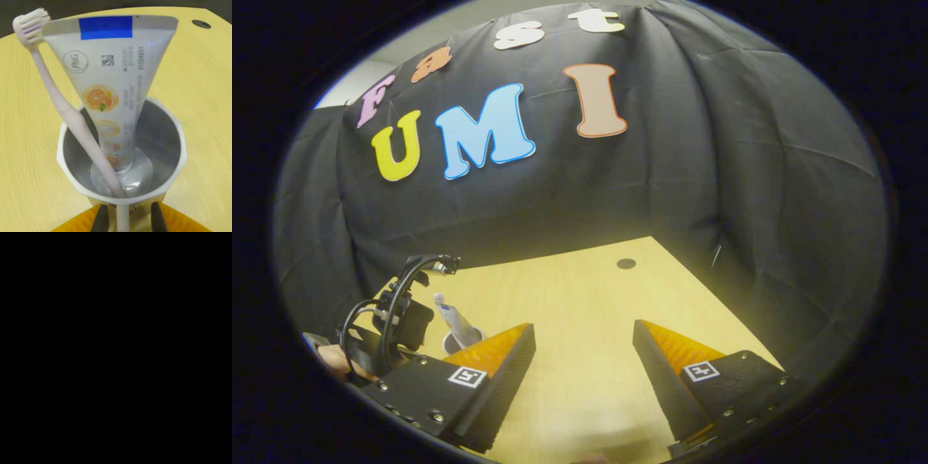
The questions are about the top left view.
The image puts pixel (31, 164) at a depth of 22.8cm.
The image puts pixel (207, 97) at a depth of 28.7cm.
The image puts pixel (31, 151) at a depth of 23.9cm.
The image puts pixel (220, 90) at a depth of 29.6cm.
